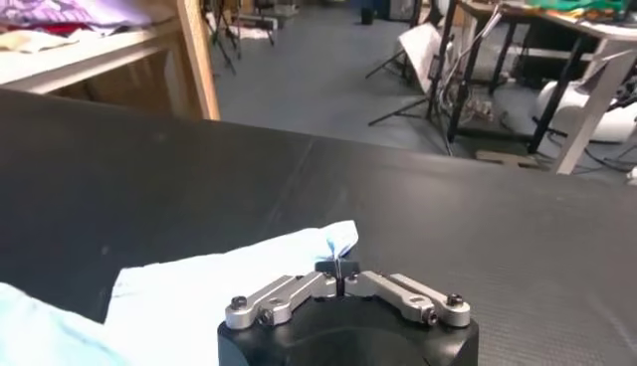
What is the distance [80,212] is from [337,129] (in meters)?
1.96

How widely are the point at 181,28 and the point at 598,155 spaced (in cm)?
227.5

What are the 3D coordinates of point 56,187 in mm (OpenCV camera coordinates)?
(-232, 1, 285)

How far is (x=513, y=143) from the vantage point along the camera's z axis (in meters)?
2.03

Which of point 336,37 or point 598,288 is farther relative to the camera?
point 336,37

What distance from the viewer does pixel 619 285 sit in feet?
0.72

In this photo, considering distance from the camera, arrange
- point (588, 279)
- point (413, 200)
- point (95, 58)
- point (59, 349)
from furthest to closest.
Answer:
point (95, 58) > point (413, 200) > point (588, 279) > point (59, 349)

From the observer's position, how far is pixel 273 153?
34.0 cm

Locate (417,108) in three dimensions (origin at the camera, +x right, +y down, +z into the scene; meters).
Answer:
(0.706, -0.574, 2.423)

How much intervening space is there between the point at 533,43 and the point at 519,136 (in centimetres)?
152.2

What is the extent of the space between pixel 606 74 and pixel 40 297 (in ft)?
5.02

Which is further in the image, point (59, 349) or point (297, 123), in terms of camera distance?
point (297, 123)

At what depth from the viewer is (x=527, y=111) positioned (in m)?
2.46

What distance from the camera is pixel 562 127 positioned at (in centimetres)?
207.6

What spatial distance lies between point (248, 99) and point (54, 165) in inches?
92.79

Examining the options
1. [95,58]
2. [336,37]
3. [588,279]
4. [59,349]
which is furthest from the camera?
[336,37]

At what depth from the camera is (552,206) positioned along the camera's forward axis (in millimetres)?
285

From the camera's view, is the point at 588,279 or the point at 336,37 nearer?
the point at 588,279

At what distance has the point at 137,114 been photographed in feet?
1.31

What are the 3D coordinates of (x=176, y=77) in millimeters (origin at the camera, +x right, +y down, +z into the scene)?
(-445, -337, 1006)

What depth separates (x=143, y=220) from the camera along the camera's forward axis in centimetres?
25.6

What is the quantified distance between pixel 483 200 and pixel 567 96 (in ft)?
7.58

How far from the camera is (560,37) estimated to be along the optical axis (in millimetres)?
2853
